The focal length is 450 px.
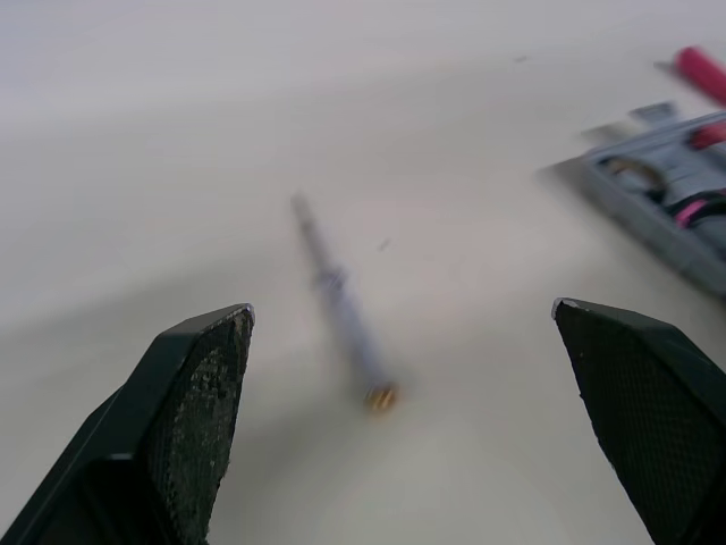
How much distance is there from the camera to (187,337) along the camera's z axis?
73 mm

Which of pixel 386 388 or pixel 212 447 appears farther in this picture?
pixel 386 388

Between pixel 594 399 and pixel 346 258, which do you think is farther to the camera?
pixel 346 258

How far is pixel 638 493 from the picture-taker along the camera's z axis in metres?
0.074

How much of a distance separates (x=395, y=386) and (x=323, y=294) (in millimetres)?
55

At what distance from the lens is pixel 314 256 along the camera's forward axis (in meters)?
0.220

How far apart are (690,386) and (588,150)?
290 mm

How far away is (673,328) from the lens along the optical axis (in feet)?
0.247

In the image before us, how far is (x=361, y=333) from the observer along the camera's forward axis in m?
0.192

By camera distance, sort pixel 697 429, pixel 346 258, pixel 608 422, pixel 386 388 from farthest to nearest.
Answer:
1. pixel 346 258
2. pixel 386 388
3. pixel 608 422
4. pixel 697 429

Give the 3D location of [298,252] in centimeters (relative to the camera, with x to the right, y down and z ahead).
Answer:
(-3.2, -1.1, 22.0)

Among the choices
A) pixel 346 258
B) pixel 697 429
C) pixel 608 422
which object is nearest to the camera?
pixel 697 429

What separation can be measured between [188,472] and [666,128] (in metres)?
0.371

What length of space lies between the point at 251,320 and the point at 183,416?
4.1 centimetres

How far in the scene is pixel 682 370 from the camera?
0.065 m

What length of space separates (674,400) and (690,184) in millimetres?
278

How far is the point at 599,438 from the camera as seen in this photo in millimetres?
85

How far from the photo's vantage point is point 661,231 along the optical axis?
9.84 inches

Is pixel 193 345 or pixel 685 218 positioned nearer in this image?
pixel 193 345

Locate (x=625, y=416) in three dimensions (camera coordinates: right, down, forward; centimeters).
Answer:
(4.6, 2.5, 7.7)

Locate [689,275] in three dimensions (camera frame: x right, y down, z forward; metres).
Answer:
(0.176, 0.000, 0.239)

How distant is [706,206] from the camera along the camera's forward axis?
0.253 m

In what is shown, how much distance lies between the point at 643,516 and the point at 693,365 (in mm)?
27
